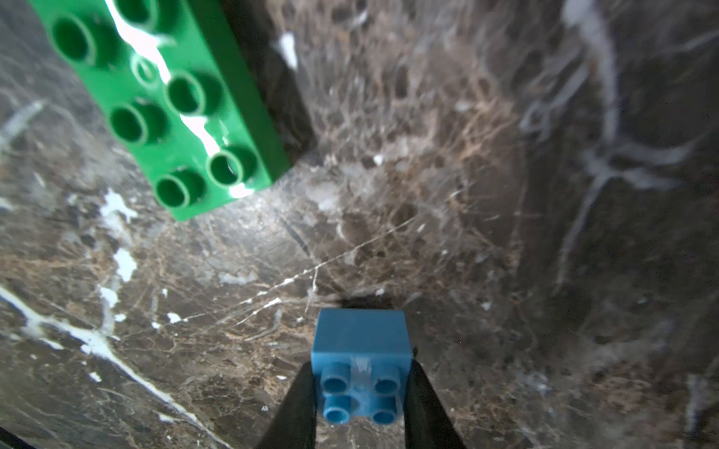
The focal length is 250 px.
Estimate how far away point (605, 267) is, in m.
0.097
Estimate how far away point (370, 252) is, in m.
0.097
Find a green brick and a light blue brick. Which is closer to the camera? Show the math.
Green brick: at (153, 55), depth ≈ 5.6 cm
Light blue brick: at (360, 348), depth ≈ 8.2 cm
Comparison: 5.6 < 8.2
Closer to the camera: green brick
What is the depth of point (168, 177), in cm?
6.4
